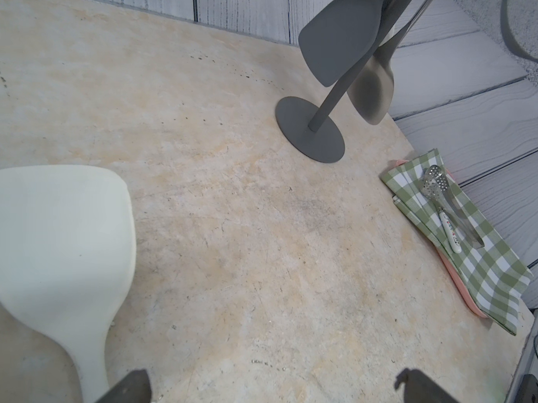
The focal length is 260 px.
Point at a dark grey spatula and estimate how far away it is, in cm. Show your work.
Position in the image: (337, 37)
Endpoints: (327, 4), (368, 48)
Span in pixels = √((368 − 327)² + (48 − 4)²) = 60 px
True span ≈ 7.1 cm
Depth = focal length × true span ÷ span in pixels = 260 × 7.1 ÷ 60 = 30.8 cm
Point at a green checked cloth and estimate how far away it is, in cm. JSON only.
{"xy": [495, 275], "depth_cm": 50.4}
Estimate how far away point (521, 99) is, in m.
0.503
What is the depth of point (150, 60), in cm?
33.8
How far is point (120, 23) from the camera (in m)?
0.343
